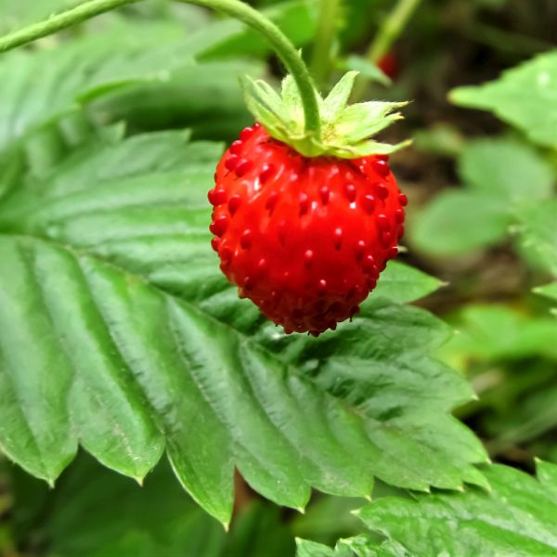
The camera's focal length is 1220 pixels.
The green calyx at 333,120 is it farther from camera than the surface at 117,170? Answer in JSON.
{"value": false}

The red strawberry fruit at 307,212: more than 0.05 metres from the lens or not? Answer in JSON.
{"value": true}

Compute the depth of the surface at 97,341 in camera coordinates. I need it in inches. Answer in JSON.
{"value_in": 3.7}

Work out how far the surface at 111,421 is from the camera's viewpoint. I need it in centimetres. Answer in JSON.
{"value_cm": 9.1}

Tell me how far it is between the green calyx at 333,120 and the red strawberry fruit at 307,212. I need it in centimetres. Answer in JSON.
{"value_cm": 0.7}

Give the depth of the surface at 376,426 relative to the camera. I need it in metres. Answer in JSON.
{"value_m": 0.091}

